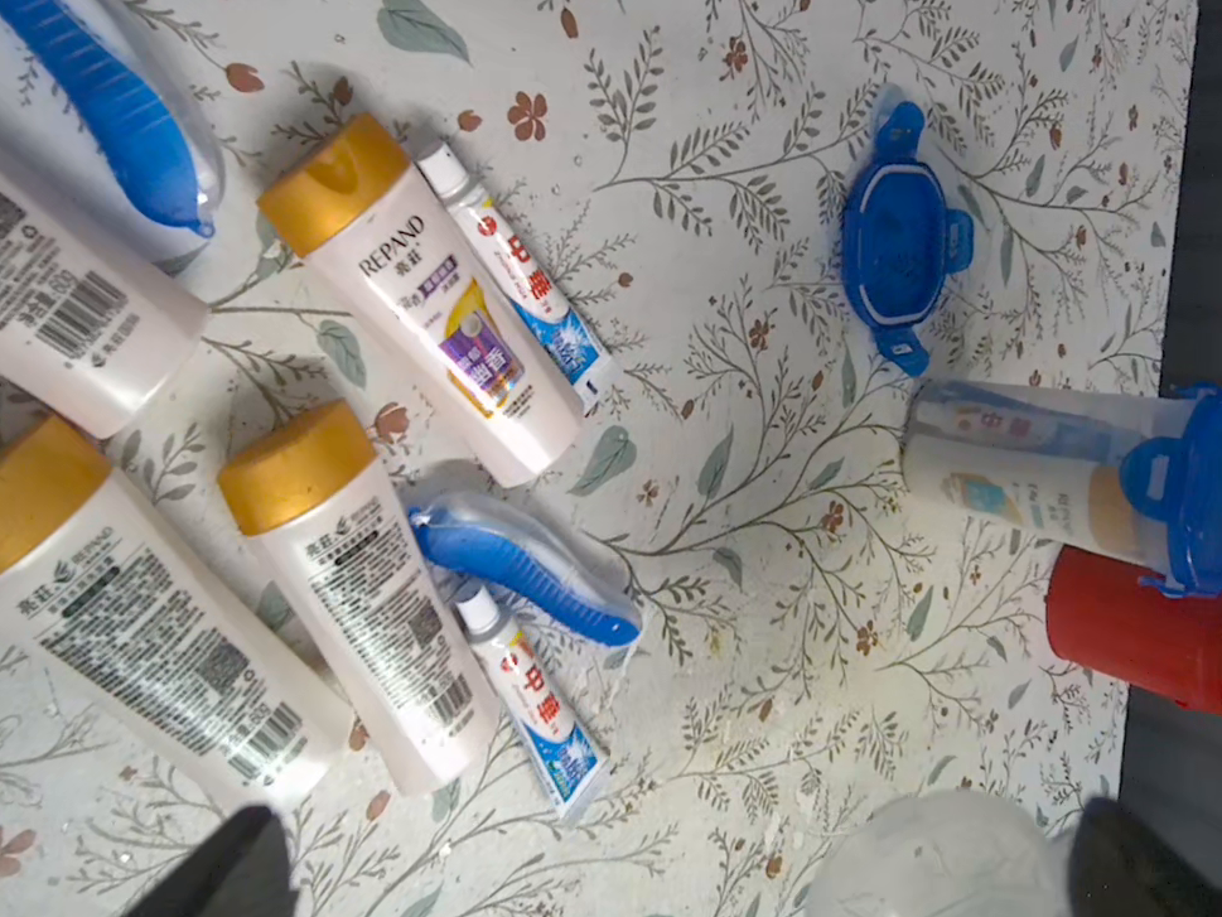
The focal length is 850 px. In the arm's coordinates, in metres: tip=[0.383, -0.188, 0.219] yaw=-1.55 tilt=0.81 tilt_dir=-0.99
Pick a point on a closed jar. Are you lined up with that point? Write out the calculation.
Closed jar: at (1085, 495)
Going straight down, the gripper lands at: (209, 512)
Gap right in the image: about 0.335 m
Gap up in the image: about -0.028 m (measured in the arm's xy plane; from this camera angle, the point appears above the landing spot)
Image right, in the arm's axes = (cos(yaw), sin(yaw)) = (cos(-1.55), sin(-1.55)) = (0.021, -1.000)
Image up, in the arm's axes = (-sin(yaw), cos(yaw)) = (1.000, 0.021)
Move = gap right * image right + gap up * image up = 0.335 * (0.021, -1.000) + (-0.028) * (1.000, 0.021) = (-0.021, -0.336) m
Goal = tip + move = (0.383, -0.188) + (-0.021, -0.336) = (0.362, -0.524) m
Distance to move = sqrt((-0.021)^2 + (-0.336)^2) = 0.337 m
Lined up (within 0.02 m)? 0.337 >= 0.02, so no
